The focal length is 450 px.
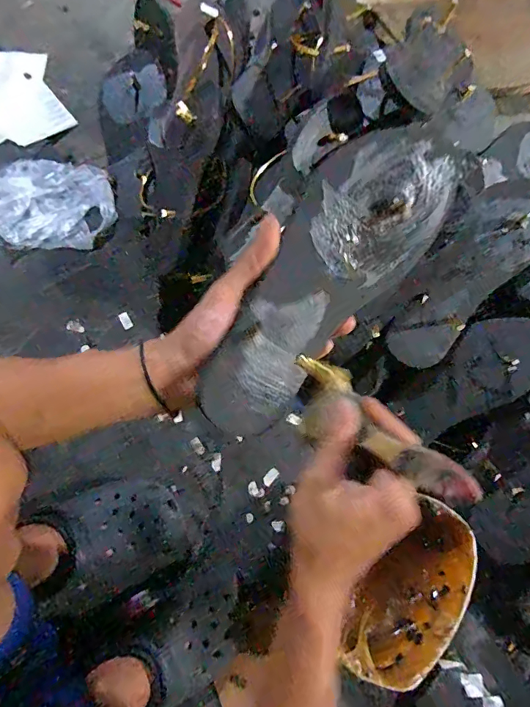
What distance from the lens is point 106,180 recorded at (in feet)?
2.212

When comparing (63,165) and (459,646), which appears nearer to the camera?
(459,646)

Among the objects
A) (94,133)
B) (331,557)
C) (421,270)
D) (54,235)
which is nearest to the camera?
(331,557)

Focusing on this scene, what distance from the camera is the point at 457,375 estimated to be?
511 mm

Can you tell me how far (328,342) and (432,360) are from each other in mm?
222

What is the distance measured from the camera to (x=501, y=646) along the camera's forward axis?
49.9cm

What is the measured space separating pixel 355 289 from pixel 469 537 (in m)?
0.330

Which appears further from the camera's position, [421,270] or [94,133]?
[94,133]

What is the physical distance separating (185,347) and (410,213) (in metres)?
0.187

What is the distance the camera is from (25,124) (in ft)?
2.365

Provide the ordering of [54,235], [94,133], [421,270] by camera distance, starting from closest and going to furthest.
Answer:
[421,270], [54,235], [94,133]

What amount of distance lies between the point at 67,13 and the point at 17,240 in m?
0.437

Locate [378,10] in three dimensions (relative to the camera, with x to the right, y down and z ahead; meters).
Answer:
(0.164, -0.492, 0.687)

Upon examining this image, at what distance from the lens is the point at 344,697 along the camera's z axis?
496 millimetres

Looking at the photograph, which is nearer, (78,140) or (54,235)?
(54,235)

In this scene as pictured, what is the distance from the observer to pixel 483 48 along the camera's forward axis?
27.13 inches

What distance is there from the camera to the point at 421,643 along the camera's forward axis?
46.8 centimetres

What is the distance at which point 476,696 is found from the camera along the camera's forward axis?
48.7 centimetres

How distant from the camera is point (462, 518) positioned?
486 millimetres

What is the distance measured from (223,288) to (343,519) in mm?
177

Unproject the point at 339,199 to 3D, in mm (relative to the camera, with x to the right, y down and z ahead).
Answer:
(51, -104, 317)

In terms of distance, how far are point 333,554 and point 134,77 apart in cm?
69.8

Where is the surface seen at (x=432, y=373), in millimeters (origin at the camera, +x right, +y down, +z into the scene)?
(191, 24, 513)
